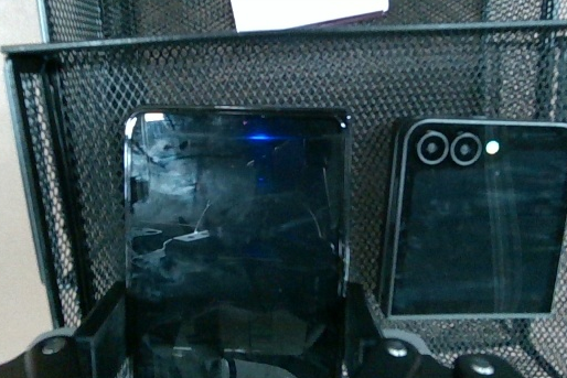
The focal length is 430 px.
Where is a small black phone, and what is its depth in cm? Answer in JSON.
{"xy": [480, 187], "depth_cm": 16.6}
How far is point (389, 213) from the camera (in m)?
0.170
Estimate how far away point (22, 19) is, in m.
0.269
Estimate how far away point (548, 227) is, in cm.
17.1
